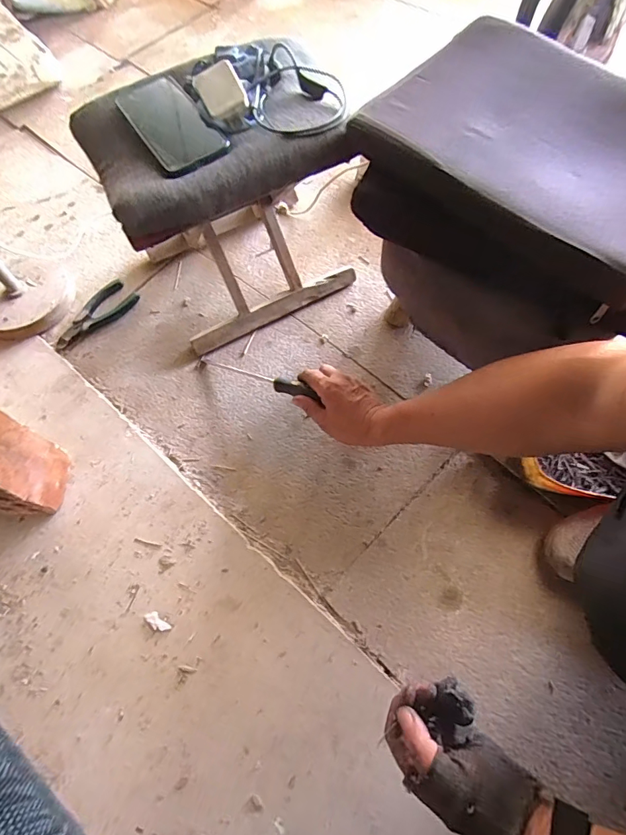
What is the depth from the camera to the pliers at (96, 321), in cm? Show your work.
Edge pixels: (60, 350), (132, 292)
Real size parallel to the image plane ≈ 15.7 cm
Size in the image = √((132 − 60)² + (350 − 292)²) = 92 px
Focal length ≈ 420 px
Distance = focal length × real size / size in the image = 420 × 15.7 / 92 = 71.7 cm
